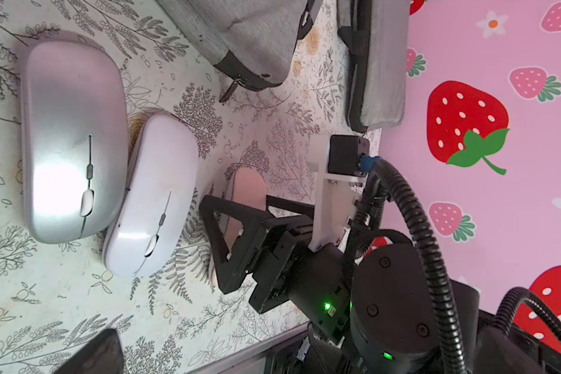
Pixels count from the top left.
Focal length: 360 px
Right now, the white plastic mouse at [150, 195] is 19 centimetres from the gripper tips.
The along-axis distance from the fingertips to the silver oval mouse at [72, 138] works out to 11 centimetres.
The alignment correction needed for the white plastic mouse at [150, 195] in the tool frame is 11 centimetres left and 6 centimetres down.
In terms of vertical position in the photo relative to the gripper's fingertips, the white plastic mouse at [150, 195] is further up.
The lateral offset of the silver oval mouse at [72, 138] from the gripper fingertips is 13 centimetres left.
